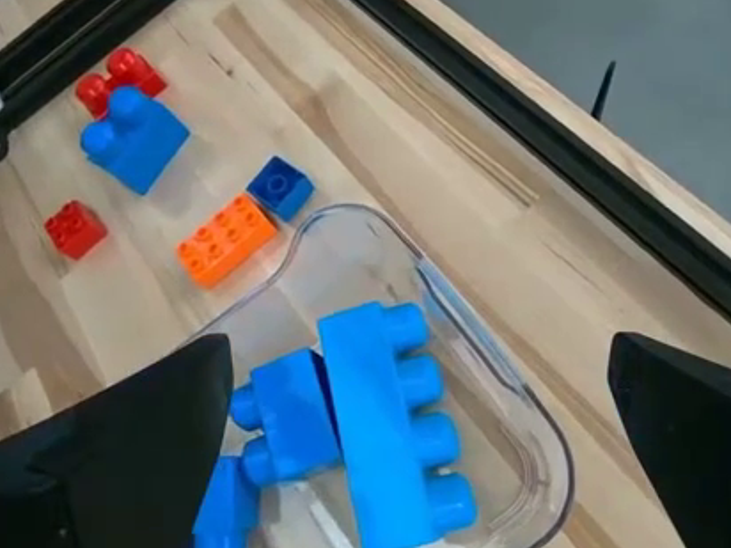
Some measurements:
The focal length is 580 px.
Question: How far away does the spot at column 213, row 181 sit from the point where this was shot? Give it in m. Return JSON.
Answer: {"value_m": 0.440}

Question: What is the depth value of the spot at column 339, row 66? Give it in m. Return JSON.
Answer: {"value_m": 0.446}

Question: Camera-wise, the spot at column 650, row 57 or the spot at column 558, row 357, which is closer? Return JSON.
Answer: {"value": "spot at column 558, row 357"}

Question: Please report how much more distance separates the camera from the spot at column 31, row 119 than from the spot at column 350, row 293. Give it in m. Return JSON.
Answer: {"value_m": 0.144}

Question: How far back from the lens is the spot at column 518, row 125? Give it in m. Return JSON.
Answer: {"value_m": 0.379}

